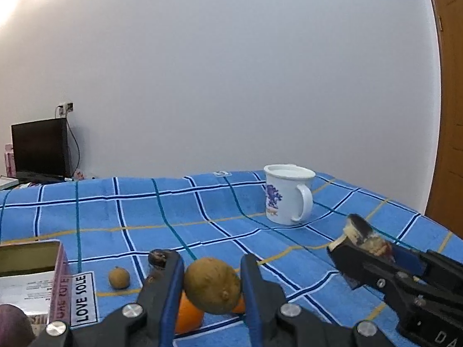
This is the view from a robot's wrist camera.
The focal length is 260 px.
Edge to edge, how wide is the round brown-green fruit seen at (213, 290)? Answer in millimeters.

27 mm

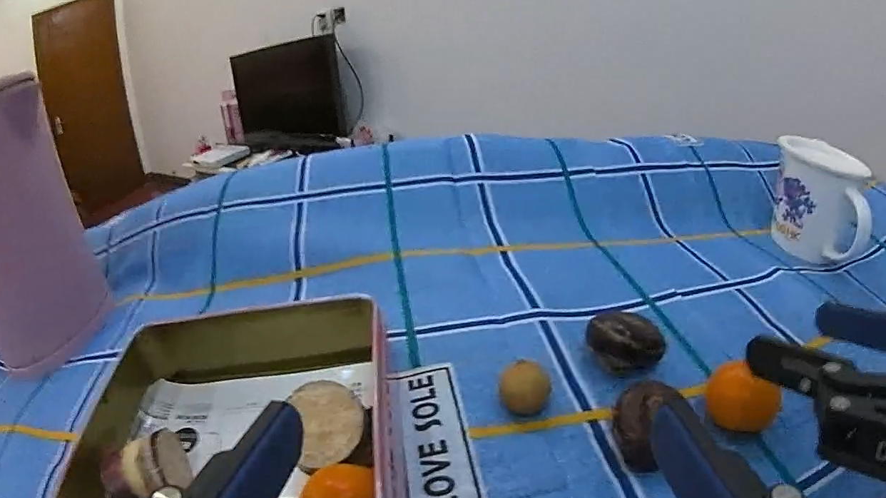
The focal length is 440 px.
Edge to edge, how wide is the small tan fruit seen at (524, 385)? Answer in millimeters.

25 mm

